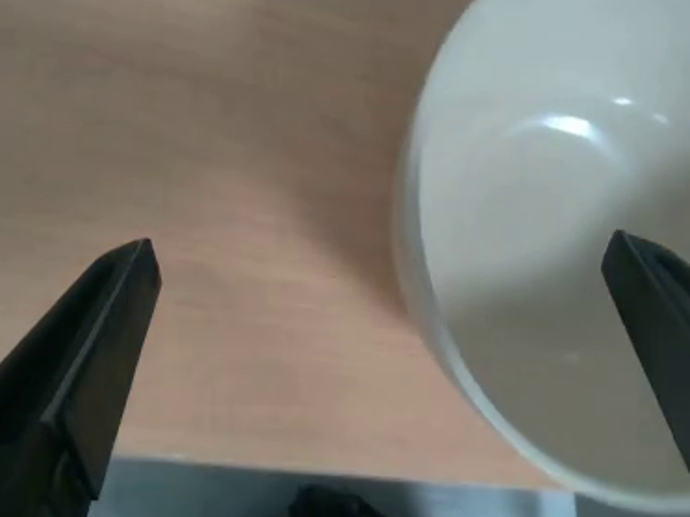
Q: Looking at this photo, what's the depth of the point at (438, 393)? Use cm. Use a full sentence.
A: The point at (438, 393) has a depth from the camera of 20.0 centimetres.
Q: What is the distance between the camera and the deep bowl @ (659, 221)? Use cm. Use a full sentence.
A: Along the camera's viewing axis, the deep bowl @ (659, 221) is 19.6 centimetres out.
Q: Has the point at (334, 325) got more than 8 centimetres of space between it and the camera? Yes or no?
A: Yes
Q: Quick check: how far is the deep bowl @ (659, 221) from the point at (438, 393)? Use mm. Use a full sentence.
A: The 3D distance between the deep bowl @ (659, 221) and the point at (438, 393) comes to 91 millimetres.
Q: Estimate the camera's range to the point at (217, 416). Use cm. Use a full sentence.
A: Relative to the camera, the point at (217, 416) sits at a depth of 18.3 centimetres.
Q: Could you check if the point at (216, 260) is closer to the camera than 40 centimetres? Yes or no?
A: Yes
